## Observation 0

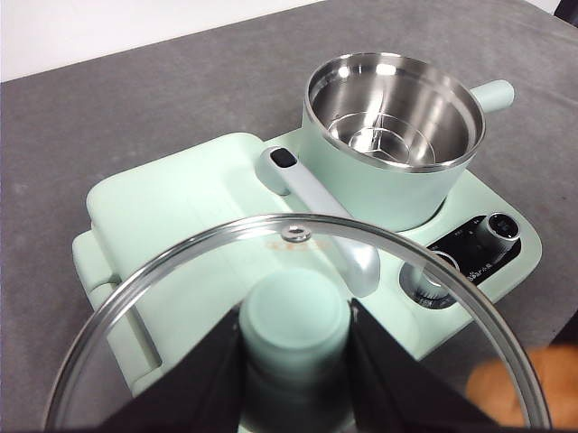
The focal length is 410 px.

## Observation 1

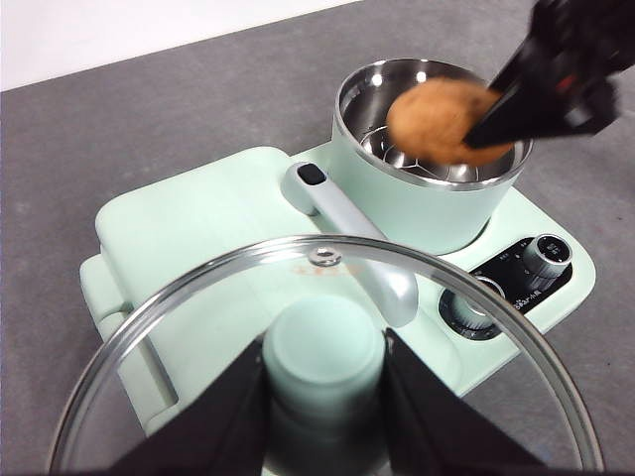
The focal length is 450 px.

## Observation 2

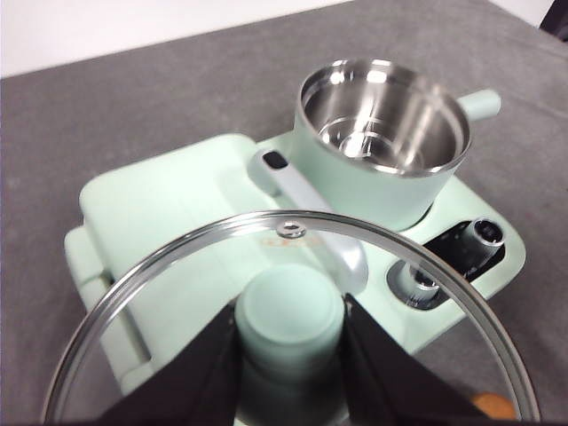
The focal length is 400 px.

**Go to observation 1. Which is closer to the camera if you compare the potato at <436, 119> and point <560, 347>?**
The potato at <436, 119>

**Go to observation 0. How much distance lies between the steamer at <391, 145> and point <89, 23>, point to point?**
Approx. 44.3 centimetres

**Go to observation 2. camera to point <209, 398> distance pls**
Approx. 8.0 centimetres

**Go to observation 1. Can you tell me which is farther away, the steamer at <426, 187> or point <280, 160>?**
Point <280, 160>

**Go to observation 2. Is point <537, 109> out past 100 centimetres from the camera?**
No

